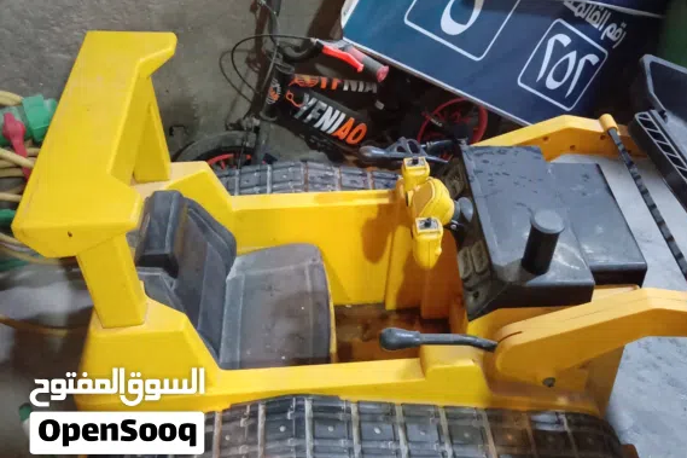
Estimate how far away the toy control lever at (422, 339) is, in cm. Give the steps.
Opposite edges: (379, 339), (495, 341)
True size ≈ 15.1 cm
Size in pixels = √((495 - 379)² + (341 - 339)²) = 116 px
Focal length ≈ 740 px
Distance = focal length · true size / size in pixels = 740 · 15.1 / 116 = 96.3 cm
